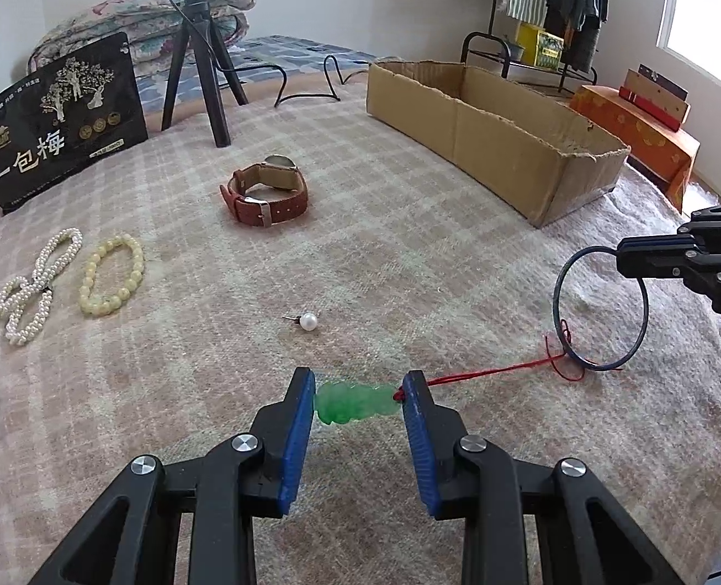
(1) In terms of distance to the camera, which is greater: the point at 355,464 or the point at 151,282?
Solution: The point at 151,282.
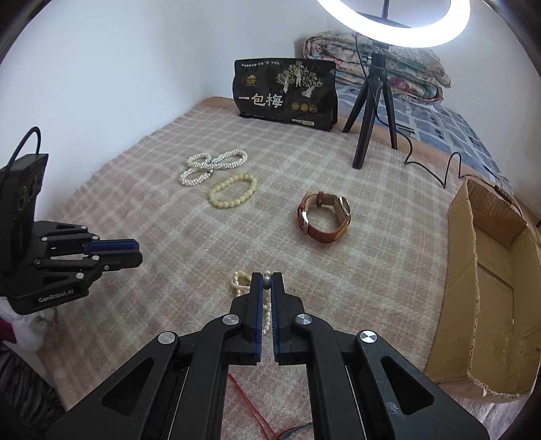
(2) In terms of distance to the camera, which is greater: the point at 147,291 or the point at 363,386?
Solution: The point at 147,291.
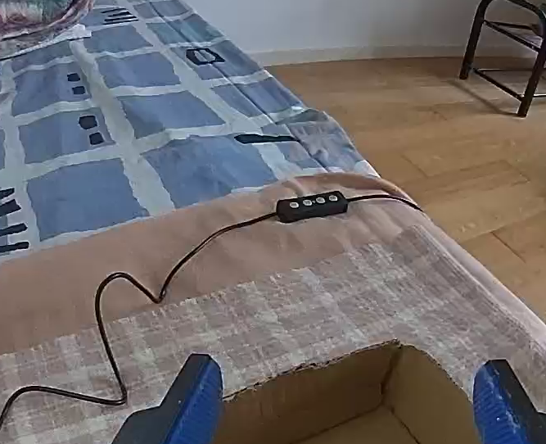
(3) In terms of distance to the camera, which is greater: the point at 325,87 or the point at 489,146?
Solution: The point at 325,87.
